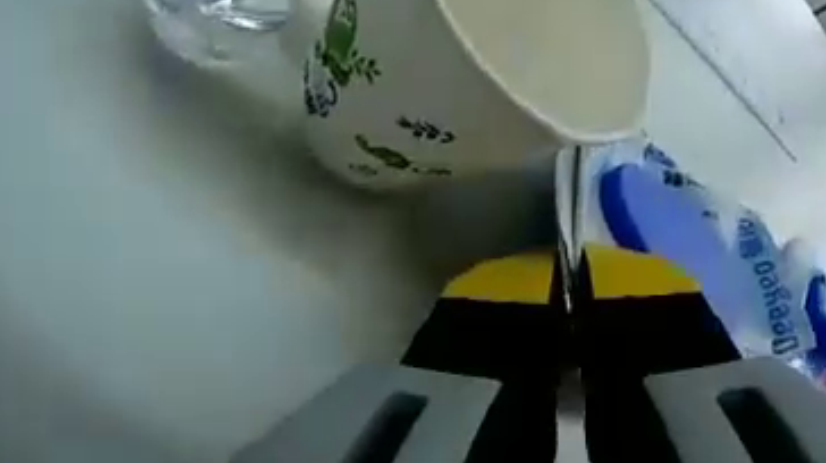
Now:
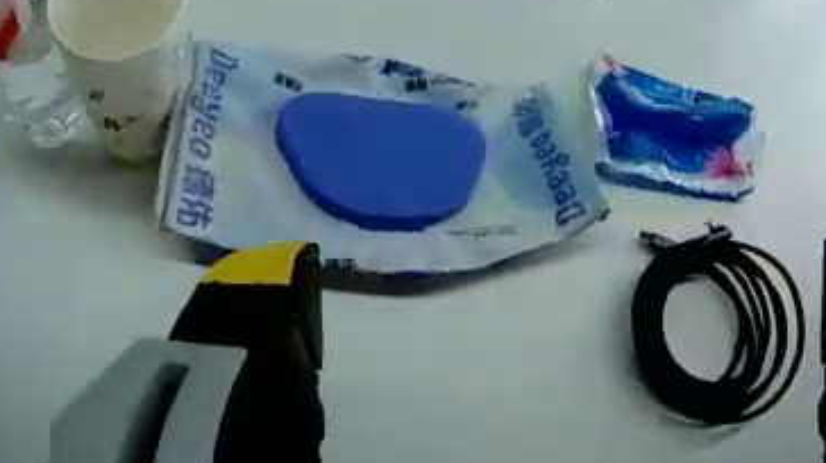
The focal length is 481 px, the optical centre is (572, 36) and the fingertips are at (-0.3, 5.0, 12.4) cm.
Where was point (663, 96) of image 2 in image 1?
out of view
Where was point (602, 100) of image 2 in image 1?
[799, 293]
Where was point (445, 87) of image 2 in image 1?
[694, 189]
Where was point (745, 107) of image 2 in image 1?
out of view
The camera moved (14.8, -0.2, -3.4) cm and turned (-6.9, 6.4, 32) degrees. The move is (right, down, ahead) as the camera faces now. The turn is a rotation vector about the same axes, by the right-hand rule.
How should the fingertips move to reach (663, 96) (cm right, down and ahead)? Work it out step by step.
Same point in image 1: out of view, so can't triangulate
Depth ≈ 35.6 cm
Right of the camera ≈ 6.9 cm
Down from the camera ≈ 4.5 cm
From the fingertips = (right, down, depth) - fingertips = (6.9, 4.5, 35.6) - (-0.3, 5.0, 12.4) = (7.2, -0.5, 23.2) cm
Between the fingers? no
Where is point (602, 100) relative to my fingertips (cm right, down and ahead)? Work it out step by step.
Same point in image 1: (799, 293)
Lens distortion: too large to triangulate
Depth ≈ 30.6 cm
Right of the camera = (x - centre x) × depth / focal length = (602 - 572) × 30.6 / 481 = 1.9 cm
Down from the camera = (y - centre y) × depth / focal length = (100 - 36) × 30.6 / 481 = 4.1 cm
From the fingertips = (right, down, depth) - fingertips = (1.9, 4.1, 30.6) - (-0.3, 5.0, 12.4) = (2.2, -0.9, 18.2) cm
Between the fingers? no
